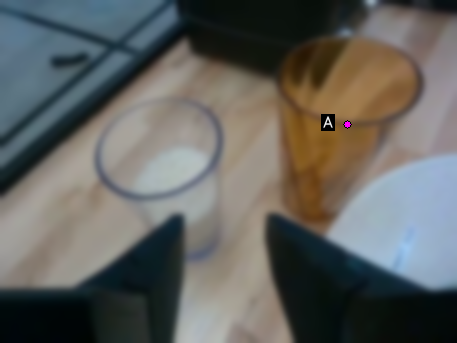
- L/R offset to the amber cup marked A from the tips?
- 7.9 centimeters to the right
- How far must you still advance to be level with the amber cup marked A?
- 8.5 centimeters
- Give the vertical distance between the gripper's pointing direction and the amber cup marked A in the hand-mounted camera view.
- 2.1 centimeters up
